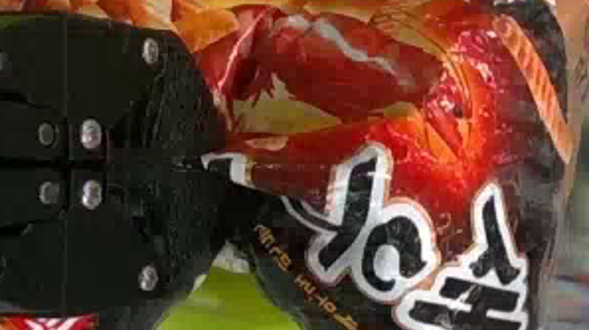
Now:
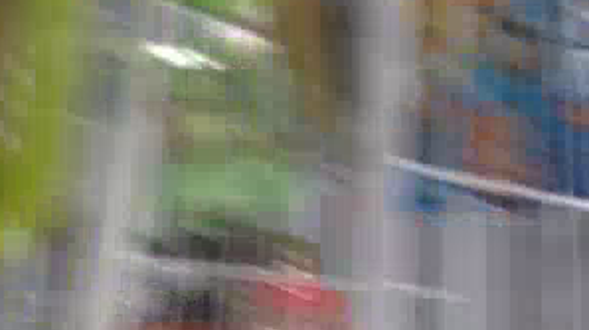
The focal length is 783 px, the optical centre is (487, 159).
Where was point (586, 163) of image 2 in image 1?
out of view
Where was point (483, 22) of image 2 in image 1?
out of view
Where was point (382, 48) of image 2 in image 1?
out of view
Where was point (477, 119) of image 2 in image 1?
out of view
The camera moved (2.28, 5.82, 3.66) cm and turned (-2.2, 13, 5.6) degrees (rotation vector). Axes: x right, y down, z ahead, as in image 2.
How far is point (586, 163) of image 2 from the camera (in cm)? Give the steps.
In image 1: out of view, so can't triangulate
Depth by eye ≈ 40.1 cm
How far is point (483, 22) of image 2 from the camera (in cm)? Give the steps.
In image 1: out of view, so can't triangulate
Depth by eye ≈ 43.0 cm
